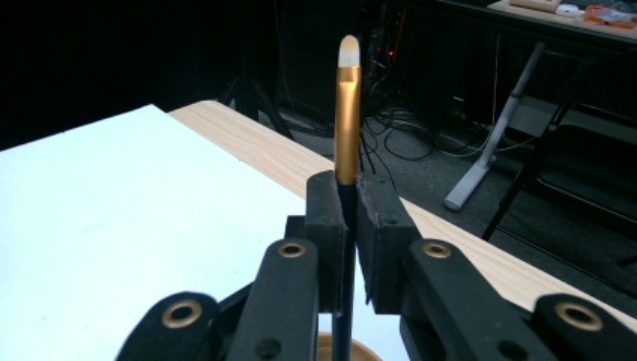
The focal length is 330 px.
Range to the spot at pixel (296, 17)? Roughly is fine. 144 centimeters.
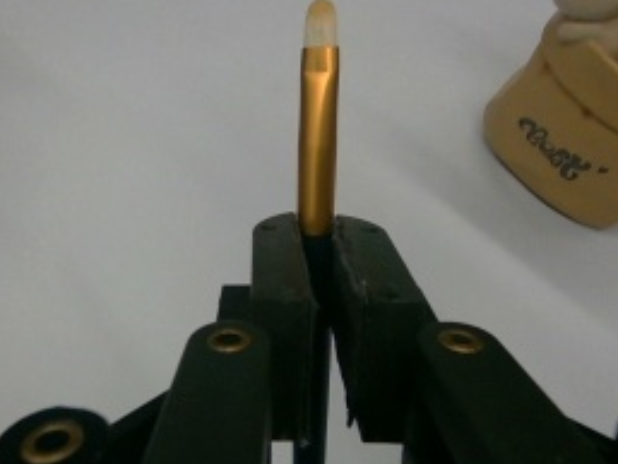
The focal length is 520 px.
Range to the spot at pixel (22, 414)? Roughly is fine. 20 centimeters.
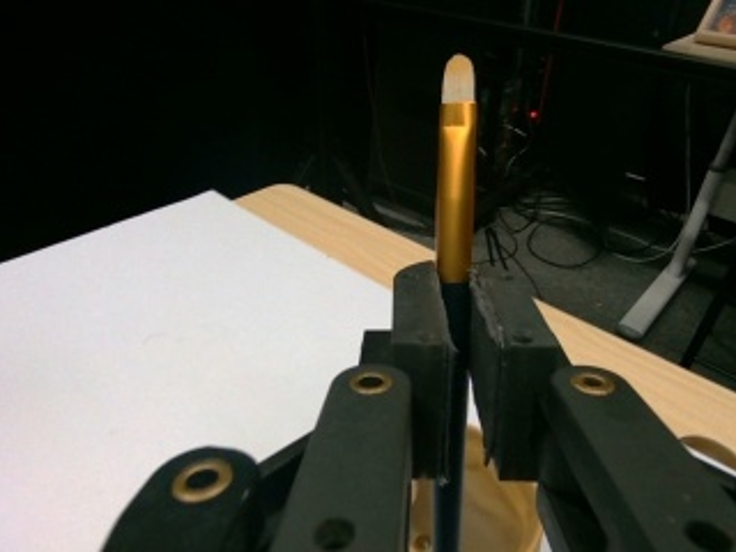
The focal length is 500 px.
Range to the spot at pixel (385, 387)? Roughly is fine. 7 centimeters.
